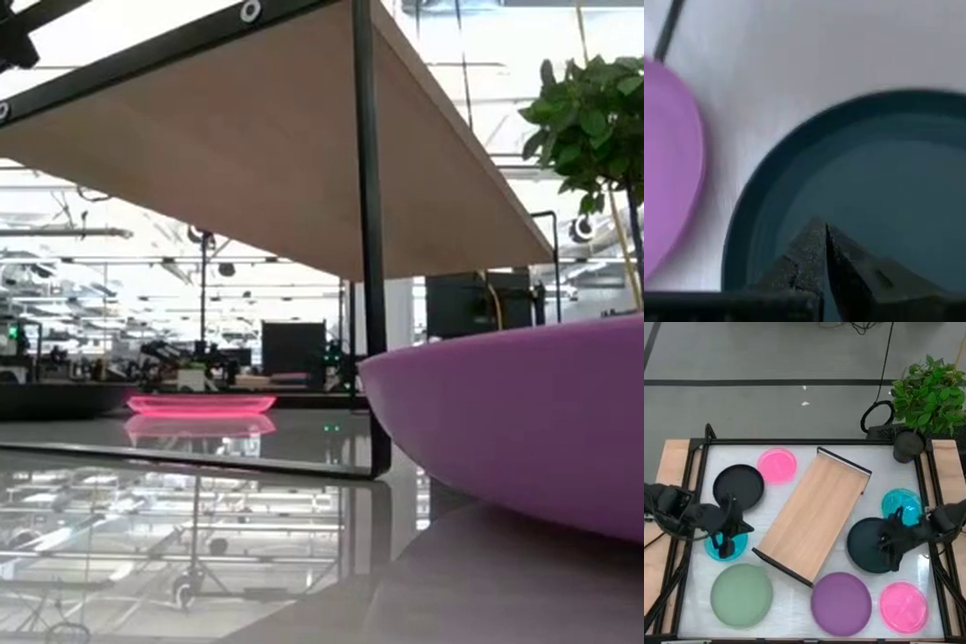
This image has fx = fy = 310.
Aligning the TCP with the dark teal plate at (942,181) requires a shift to the right.
Along the tool axis, the dark teal plate at (942,181) sits beyond the tool tip by 6.8 centimetres.
